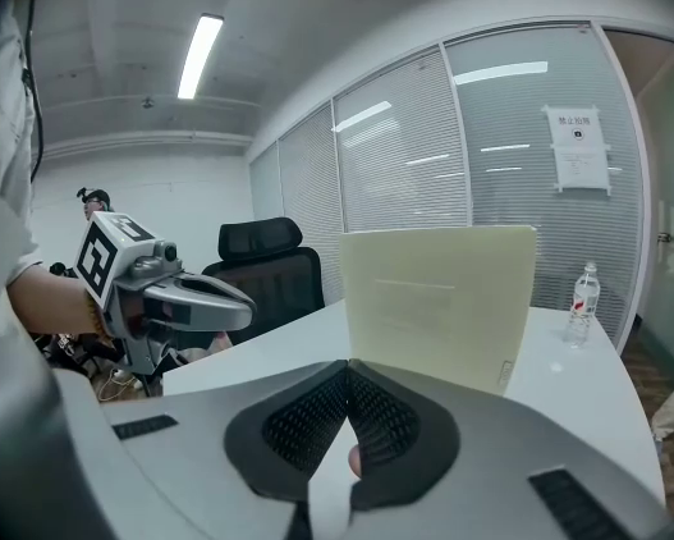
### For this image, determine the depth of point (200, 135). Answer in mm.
2223 millimeters

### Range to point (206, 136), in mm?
2301 millimeters

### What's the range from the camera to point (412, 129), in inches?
43.7 inches

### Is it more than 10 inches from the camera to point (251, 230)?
yes

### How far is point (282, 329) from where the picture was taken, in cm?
64.4 centimeters

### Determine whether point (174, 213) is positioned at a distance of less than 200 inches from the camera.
yes

